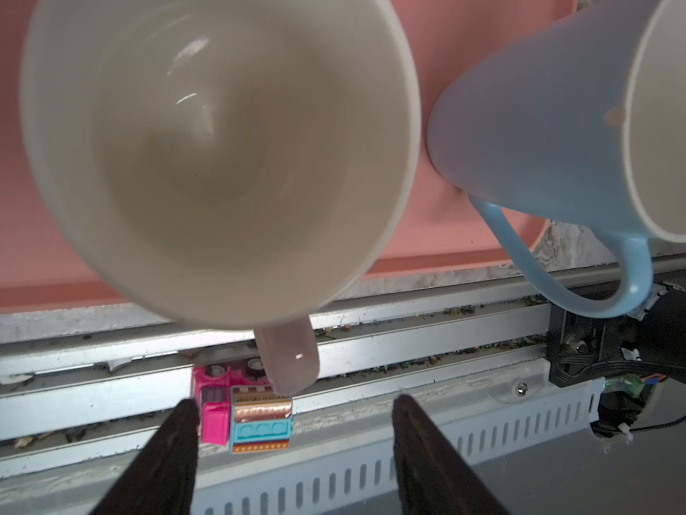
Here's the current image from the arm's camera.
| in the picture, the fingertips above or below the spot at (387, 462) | above |
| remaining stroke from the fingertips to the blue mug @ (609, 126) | 46mm |
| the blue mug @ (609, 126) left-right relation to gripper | right |
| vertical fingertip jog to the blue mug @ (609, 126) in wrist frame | 65mm up |
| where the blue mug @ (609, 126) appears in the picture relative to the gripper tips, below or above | above |
